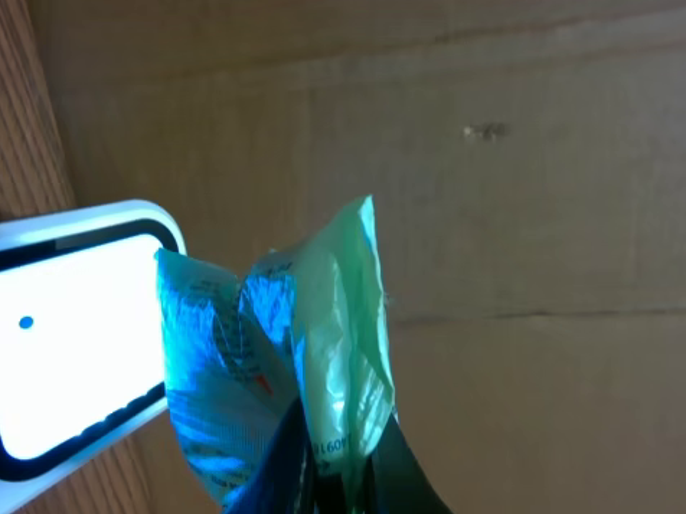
**How far apart, point to point, are point (670,449) and point (61,36), in metres?**
0.405 m.

**Give the 3D distance separating point (558,203) and point (228,206). (in metres)**
0.175 m.

**Quick one: depth of point (61,36), in metres?**
0.253 m.

**Could you estimate how far point (561,290) is from the camera, in metres?**
0.245 m.

**Assess if point (670,449) is at a larger distance from the camera than point (71,307).**
Yep.

